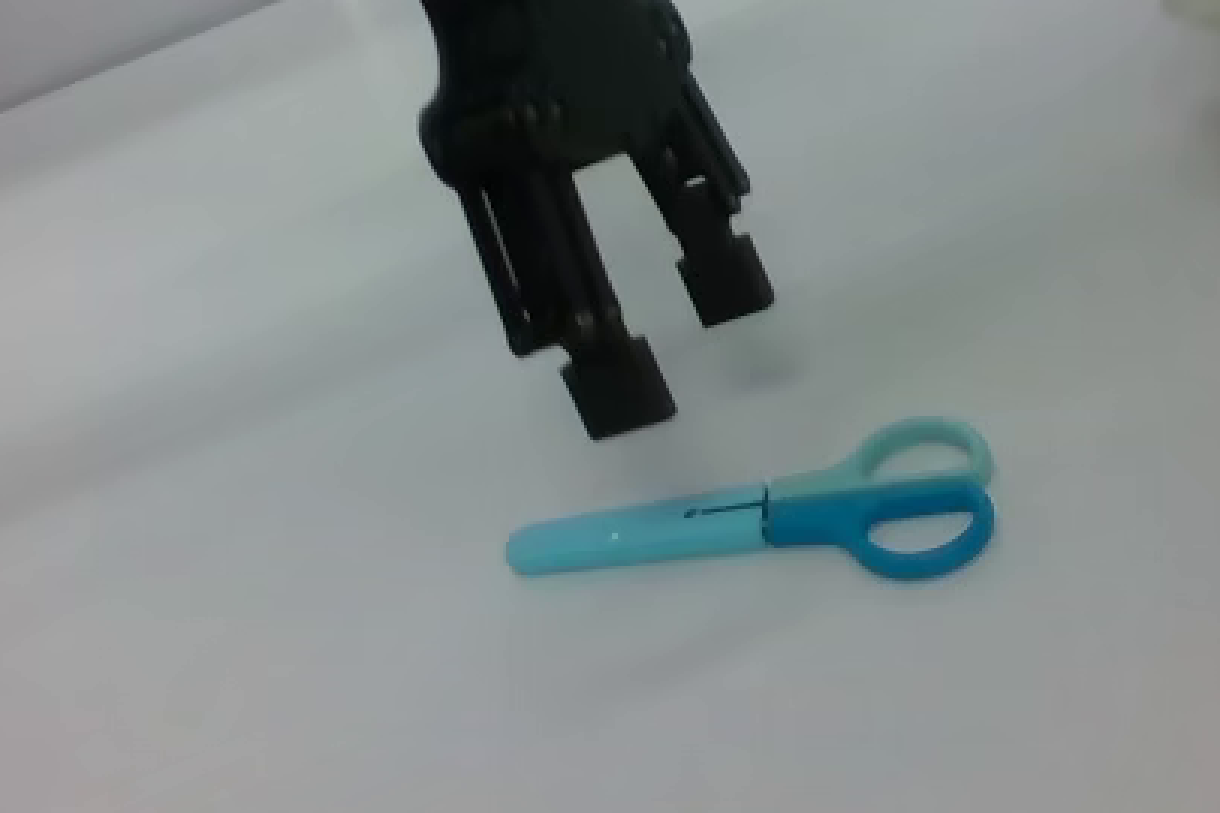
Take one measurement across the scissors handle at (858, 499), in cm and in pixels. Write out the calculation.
Real size ≈ 5.3 cm
Edge pixels: (769, 499), (989, 499)
Size in pixels = 989 - 769 = 220 px
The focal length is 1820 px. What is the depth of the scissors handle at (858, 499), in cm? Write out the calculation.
Distance from the camera = focal length · real size / size in pixels = 1820 · 5.3 / 220 = 43.8 cm
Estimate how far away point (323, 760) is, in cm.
42.2
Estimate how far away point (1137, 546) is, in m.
0.405
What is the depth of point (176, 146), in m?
0.742
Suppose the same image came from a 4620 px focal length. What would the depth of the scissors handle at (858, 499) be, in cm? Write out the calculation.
Distance from the camera = focal length · real size / size in pixels = 4620 · 5.3 / 220 = 111.3 cm
